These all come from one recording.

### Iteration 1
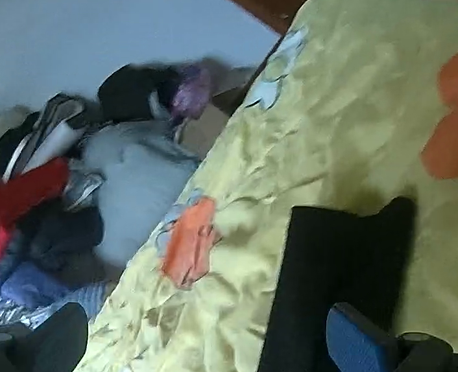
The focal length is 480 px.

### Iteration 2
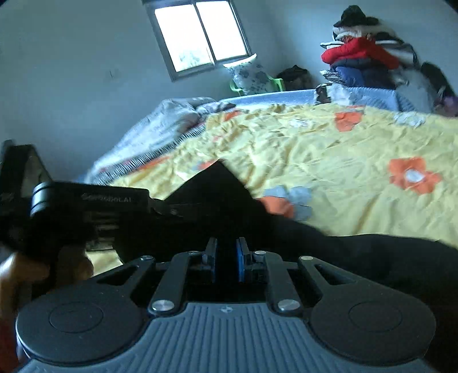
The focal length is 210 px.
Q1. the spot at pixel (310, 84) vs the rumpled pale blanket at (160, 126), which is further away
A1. spot at pixel (310, 84)

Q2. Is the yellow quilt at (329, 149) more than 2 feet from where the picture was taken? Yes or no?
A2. No.

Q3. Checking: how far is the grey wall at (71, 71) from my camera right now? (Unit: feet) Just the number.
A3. 4.5

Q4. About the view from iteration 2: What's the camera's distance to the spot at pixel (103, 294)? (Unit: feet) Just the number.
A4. 0.2

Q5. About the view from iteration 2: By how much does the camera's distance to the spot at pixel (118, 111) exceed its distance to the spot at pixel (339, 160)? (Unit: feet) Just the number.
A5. 4.5

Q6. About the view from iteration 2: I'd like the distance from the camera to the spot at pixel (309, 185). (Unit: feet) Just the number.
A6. 1.0

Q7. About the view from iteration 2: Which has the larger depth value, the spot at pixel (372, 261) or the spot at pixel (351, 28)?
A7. spot at pixel (351, 28)

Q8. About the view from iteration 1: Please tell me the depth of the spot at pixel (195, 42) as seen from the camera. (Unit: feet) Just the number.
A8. 7.3

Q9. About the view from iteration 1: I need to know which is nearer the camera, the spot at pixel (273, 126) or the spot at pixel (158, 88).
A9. spot at pixel (273, 126)

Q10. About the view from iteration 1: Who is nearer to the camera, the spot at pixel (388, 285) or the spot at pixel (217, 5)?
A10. spot at pixel (388, 285)

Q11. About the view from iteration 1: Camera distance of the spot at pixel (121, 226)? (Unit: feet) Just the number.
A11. 6.1

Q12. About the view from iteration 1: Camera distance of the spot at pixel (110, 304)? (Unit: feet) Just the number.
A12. 1.9

